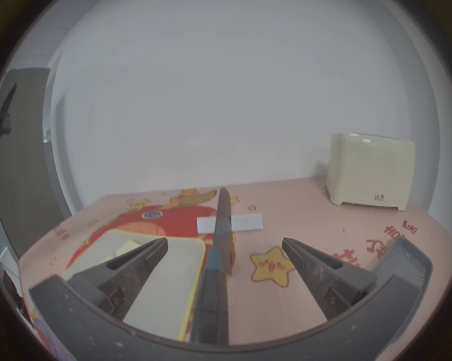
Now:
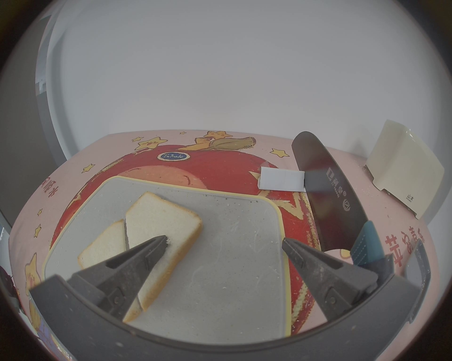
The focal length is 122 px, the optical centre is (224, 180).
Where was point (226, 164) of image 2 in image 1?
[185, 217]
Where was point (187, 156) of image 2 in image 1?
[161, 214]
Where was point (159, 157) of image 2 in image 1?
[143, 216]
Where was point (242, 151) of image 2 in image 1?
[201, 205]
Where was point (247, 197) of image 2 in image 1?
[188, 239]
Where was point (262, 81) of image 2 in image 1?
[214, 145]
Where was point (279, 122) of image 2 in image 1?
[236, 173]
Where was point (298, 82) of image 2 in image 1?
[242, 137]
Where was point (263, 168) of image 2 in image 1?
[198, 218]
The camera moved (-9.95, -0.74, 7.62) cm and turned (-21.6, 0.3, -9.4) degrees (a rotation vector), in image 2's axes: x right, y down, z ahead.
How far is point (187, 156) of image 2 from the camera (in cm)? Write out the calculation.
Same point in image 1: (161, 214)
Lens distortion: too large to triangulate
Depth by eye ~ 22.2 cm
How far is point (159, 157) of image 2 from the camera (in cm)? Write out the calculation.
Same point in image 1: (143, 216)
Lens distortion: too large to triangulate
Depth by eye ~ 21.8 cm
